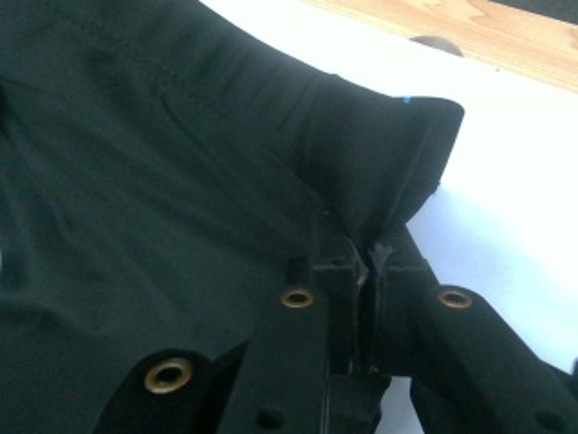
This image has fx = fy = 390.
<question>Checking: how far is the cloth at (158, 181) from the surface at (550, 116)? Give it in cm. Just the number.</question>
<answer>22</answer>
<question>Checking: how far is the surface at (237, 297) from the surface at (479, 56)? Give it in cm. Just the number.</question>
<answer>25</answer>
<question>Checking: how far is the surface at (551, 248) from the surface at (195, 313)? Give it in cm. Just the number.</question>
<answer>17</answer>
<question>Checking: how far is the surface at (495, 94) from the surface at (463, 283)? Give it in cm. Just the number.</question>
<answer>13</answer>
